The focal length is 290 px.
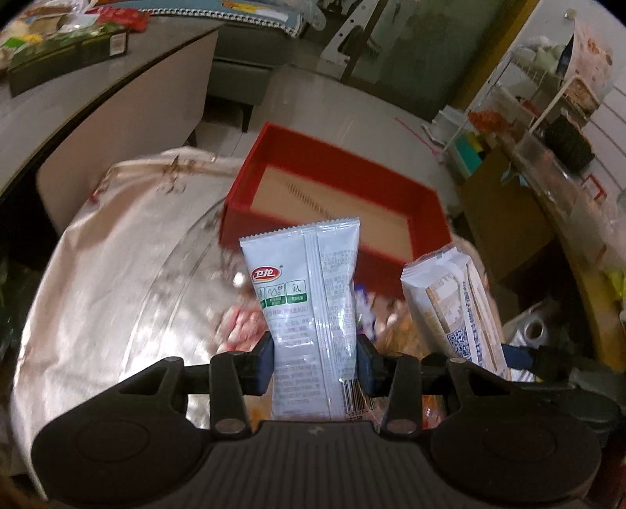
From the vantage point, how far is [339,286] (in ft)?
0.47

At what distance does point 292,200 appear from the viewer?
392 millimetres

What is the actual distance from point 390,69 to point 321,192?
1655mm

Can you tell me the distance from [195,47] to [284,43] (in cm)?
31.7

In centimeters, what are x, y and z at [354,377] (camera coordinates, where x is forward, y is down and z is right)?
(12.8, 4.8, 1.8)

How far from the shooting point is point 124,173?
299mm

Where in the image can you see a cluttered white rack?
[548,98]

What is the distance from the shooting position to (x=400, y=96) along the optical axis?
1606mm

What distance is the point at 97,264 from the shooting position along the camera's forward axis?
0.791 ft

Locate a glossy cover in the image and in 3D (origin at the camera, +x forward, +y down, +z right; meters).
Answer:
(117, 274), at (0.248, 0.002, -0.201)

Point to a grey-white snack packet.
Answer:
[309, 282]

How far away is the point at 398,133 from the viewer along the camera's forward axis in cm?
135.3

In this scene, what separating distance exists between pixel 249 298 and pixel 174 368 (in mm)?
208

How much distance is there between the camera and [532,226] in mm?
610

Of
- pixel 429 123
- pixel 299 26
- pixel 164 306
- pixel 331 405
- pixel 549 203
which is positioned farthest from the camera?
pixel 429 123

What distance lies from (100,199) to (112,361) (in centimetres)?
17.5

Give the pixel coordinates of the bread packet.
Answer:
(458, 309)

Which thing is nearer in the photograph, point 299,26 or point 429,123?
point 299,26

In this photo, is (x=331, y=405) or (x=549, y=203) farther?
(x=549, y=203)

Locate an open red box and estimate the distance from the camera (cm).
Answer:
(427,212), 41.8 cm

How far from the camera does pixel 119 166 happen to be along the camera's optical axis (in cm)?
29.2

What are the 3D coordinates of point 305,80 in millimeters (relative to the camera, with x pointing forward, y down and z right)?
(1382, -1083, -56)
